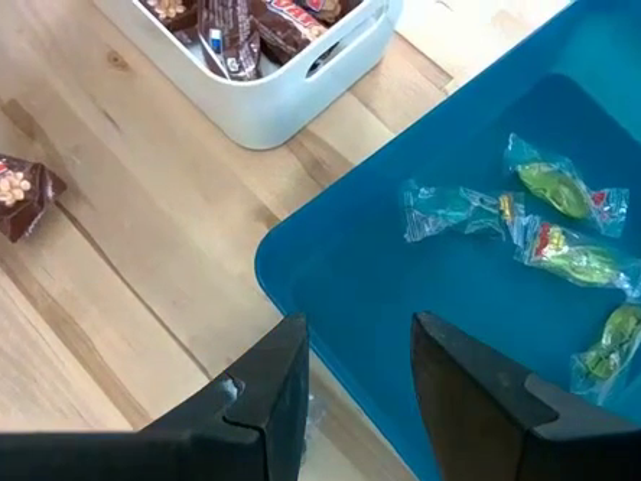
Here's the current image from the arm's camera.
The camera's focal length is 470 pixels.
- With x increasing rightward, is the step dx from the blue bin at [615, 88] to the image centre positive?
= no
- Which side of the image has the blue bin at [615, 88] in it, right or left?
= right
